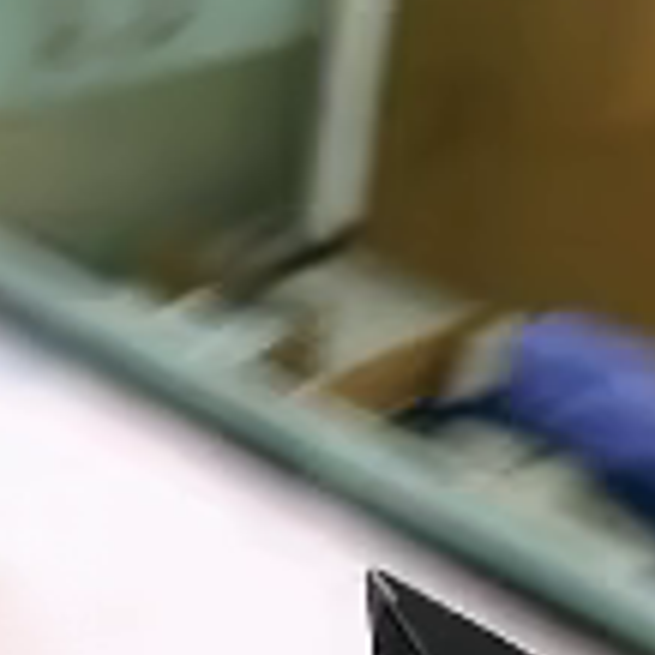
Q: Measure pixel <627, 417> to pixel <303, 525>, straight line. In feet, please.
A: They're about 1.9 ft apart.
Q: Okay, pixel <147, 447> versus pixel <627, 417>: which one's closer to the camera?
A: Pixel <147, 447> is the nearer one.
Q: How far is pixel <147, 447> located from pixel <537, 399>? In feet, please.
A: ~2.0 ft
Q: depth from camera for pixel <141, 351>
In feet, please.
A: Looks like 4.1 ft.
Q: From where this photo was taken, how far away is pixel <303, 525>? In feet, please.
A: 3.6 ft, roughly.
Q: am i right that pixel <465, 525> is further from camera than pixel <537, 399>
True or false?
A: False
Q: What is the distance between the camera and pixel <549, 405>? In feet, please.
A: That's 5.3 ft.
Q: For the log: distance between pixel <549, 405> and pixel <465, 525>? In feet, please.
A: Close to 2.0 ft.
